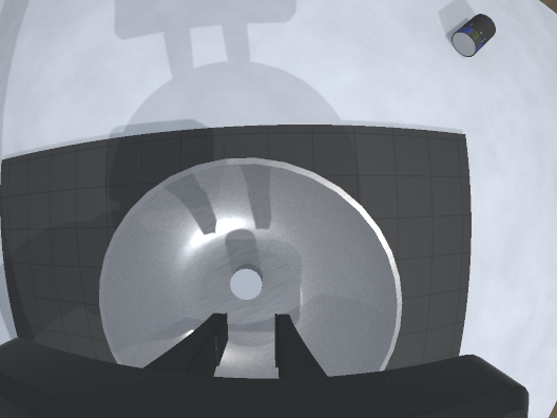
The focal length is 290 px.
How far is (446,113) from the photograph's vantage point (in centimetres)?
19.7

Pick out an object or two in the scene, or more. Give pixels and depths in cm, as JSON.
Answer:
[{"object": "battery", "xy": [473, 35], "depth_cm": 17.3}, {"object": "cap", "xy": [247, 282], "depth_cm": 16.6}, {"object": "bowl", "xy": [265, 230], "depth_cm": 18.2}]

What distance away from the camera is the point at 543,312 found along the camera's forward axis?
20.1 centimetres

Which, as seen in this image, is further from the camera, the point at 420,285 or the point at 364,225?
the point at 420,285

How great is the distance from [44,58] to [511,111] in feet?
1.47

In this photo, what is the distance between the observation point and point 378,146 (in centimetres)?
19.1

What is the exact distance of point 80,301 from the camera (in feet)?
0.60

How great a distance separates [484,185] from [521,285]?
11.1 cm

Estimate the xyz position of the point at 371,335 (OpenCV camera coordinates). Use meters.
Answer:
(0.057, 0.076, 0.157)

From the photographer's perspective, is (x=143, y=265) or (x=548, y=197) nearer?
(x=143, y=265)

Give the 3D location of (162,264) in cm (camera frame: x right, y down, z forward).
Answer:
(-7.3, 3.5, 17.0)

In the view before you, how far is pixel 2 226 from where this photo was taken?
17.8 centimetres

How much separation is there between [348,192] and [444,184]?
7.9 centimetres

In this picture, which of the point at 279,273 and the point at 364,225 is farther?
the point at 279,273

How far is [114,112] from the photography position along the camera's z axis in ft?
0.61

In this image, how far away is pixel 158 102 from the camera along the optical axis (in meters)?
0.19

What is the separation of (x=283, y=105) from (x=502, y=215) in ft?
0.68

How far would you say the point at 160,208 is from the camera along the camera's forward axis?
15.0 cm
